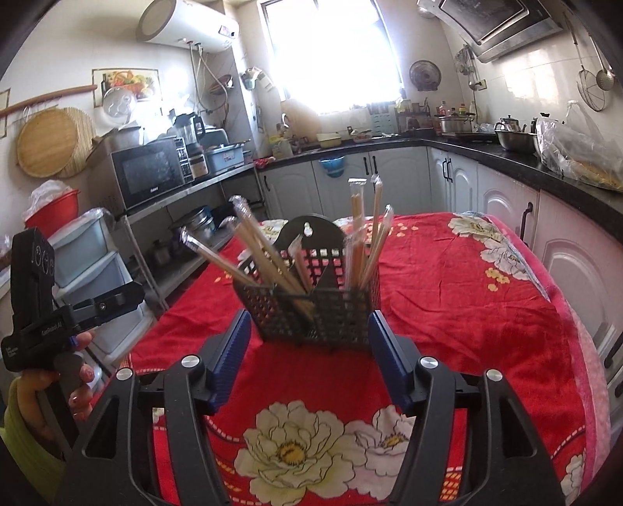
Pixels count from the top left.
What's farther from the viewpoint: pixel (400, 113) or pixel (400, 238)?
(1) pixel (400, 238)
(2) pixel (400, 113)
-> 2
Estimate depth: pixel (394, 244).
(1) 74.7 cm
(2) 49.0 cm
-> 2
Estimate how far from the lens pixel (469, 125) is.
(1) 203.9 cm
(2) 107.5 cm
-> 2
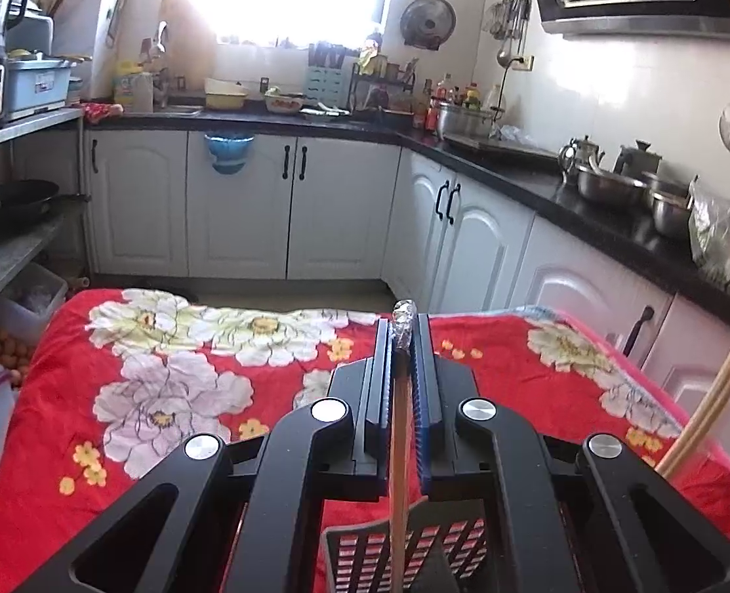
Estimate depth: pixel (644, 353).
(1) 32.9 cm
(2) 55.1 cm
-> 2
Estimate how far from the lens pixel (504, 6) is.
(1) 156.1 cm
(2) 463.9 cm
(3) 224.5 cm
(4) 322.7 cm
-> 1
